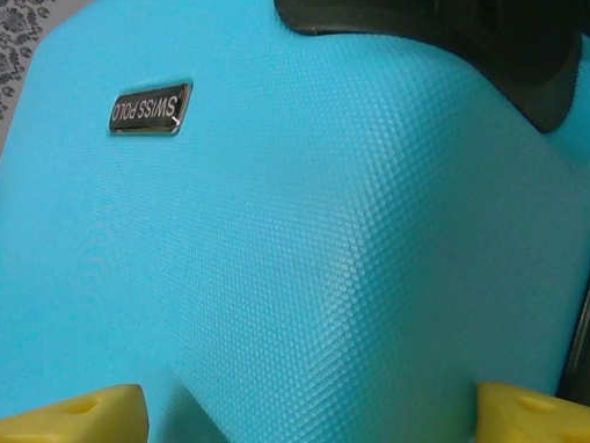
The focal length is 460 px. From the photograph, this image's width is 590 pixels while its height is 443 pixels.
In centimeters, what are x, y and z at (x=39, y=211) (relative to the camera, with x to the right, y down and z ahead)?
(-11.5, -0.4, 20.5)

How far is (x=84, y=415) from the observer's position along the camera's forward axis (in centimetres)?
7.6

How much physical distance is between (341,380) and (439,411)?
0.073 ft

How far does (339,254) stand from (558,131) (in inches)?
2.58

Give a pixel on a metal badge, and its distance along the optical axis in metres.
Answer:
(150, 108), 0.143 metres

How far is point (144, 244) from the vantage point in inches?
5.04

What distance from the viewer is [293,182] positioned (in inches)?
3.62

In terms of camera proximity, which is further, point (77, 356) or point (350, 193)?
point (77, 356)

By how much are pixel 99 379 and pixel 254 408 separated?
64mm

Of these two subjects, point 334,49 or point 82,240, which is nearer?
point 334,49

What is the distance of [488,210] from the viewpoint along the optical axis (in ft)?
0.293

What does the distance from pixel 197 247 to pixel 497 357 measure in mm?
71

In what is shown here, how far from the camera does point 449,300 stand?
84 millimetres

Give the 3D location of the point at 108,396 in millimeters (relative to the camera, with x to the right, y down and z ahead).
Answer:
(-34, 32, 83)

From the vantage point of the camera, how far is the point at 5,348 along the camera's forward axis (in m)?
0.192

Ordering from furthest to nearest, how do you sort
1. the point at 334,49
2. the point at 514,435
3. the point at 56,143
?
the point at 56,143
the point at 334,49
the point at 514,435

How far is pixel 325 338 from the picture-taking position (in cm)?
7.7

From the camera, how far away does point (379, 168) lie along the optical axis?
0.266ft
